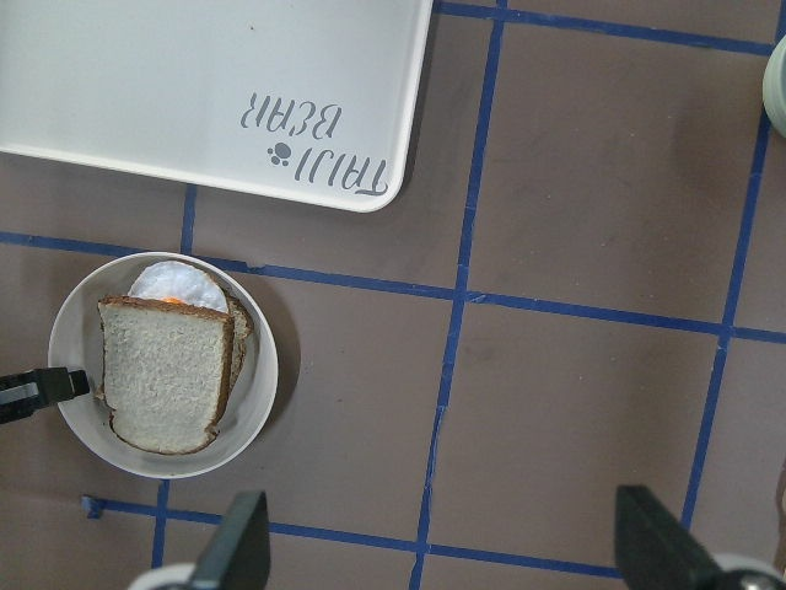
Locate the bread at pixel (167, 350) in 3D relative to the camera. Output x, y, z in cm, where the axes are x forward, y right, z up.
(46.8, -19.2, -4.9)

